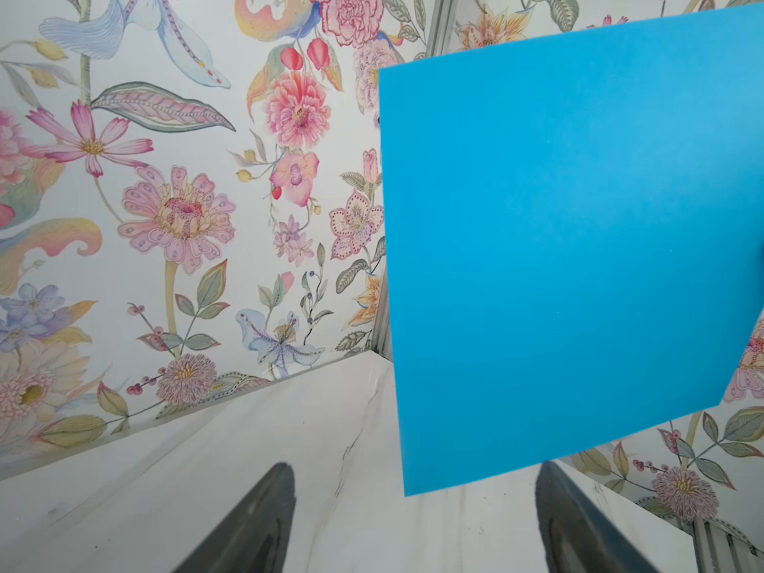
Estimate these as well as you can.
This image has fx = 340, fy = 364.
To center on the blue paper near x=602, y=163, the arm must translate right.
Pointing the TCP at the blue paper means moving it in the image up.
